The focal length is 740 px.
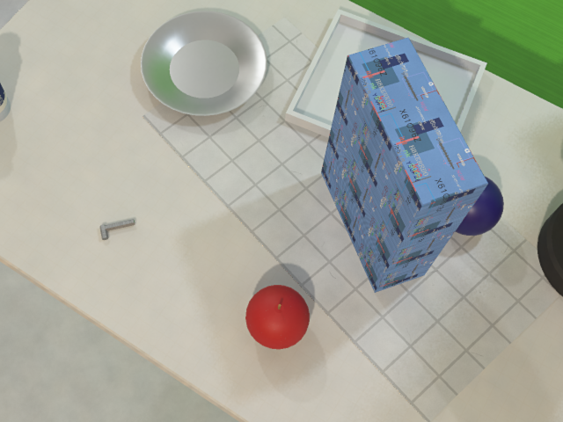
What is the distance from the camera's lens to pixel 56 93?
892 mm

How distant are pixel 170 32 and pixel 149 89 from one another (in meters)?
0.09

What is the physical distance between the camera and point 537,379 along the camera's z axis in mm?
782

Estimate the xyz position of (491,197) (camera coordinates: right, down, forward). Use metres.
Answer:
(0.220, -0.014, 0.791)

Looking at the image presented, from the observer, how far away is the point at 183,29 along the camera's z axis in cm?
92.4

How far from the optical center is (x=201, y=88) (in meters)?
0.90

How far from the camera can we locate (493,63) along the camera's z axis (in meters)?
1.37

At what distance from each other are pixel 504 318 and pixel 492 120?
0.810 ft

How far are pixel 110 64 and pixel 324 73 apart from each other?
265 millimetres

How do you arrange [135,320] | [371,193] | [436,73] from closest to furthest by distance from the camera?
1. [371,193]
2. [135,320]
3. [436,73]

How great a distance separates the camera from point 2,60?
2.978 feet

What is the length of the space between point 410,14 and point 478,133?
0.55 metres

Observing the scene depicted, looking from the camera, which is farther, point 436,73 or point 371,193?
point 436,73

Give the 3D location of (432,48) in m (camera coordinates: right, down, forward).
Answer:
(0.186, -0.201, 0.928)

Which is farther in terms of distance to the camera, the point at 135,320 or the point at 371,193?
the point at 135,320

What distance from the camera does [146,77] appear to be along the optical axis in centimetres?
88.5

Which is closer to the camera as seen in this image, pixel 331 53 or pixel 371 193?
pixel 371 193

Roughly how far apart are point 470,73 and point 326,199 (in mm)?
252

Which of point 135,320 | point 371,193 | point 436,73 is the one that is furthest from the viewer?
point 436,73

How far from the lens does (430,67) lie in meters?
0.93

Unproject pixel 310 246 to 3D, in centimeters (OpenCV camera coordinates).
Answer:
(3.3, 4.0, 82.7)

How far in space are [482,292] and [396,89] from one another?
28.4 centimetres

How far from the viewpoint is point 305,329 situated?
2.458ft
